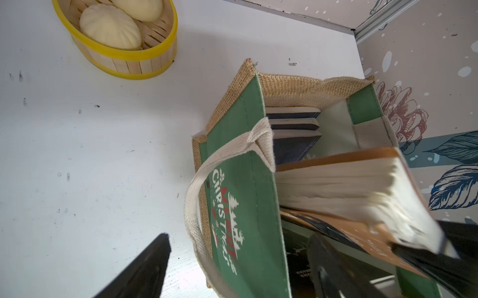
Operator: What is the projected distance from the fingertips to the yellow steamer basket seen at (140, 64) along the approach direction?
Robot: Around 24.1 centimetres to go.
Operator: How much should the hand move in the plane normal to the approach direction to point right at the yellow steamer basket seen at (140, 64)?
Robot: It's 16.1 centimetres to the left and 7.5 centimetres up in the gripper's frame.
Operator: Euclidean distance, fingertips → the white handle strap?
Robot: About 6.1 centimetres.
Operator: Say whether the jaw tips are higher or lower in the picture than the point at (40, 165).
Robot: The jaw tips are lower in the picture.
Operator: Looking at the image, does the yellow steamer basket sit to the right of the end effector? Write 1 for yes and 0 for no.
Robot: 0
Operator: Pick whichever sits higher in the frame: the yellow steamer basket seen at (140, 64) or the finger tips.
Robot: In the frame, the yellow steamer basket seen at (140, 64) appears higher than the finger tips.
